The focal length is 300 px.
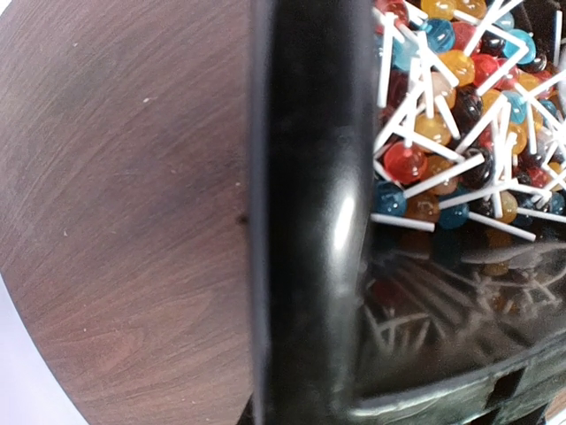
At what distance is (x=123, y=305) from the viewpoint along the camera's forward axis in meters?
0.199

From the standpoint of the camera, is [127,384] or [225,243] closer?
[225,243]

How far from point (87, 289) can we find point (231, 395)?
0.472 feet

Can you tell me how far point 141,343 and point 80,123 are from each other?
18.1cm

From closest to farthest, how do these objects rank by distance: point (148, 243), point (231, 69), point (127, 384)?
point (231, 69) → point (148, 243) → point (127, 384)

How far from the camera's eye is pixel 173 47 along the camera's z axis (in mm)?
170

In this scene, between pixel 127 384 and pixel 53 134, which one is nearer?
pixel 53 134

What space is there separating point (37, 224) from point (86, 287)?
0.263ft

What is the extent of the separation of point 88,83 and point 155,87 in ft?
0.228

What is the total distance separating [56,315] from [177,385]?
0.140m

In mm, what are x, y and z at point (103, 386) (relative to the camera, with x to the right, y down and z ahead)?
(-181, 159, 217)

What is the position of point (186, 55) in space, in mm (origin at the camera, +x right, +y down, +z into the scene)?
(-70, -111, 170)

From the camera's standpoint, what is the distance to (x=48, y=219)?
20.1 centimetres

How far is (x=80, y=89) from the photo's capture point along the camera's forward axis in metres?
0.183

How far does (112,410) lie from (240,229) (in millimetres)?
241

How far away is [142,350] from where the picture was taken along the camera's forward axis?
20.3 centimetres

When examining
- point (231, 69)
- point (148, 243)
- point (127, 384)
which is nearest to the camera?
point (231, 69)

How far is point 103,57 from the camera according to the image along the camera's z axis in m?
0.177

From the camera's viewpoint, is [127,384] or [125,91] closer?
[125,91]

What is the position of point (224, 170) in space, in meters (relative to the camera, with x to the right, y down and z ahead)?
(-0.040, -0.031, 0.176)

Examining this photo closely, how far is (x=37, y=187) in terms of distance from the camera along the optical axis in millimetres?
199

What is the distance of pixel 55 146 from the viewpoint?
0.192 m

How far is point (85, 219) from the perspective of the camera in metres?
0.195
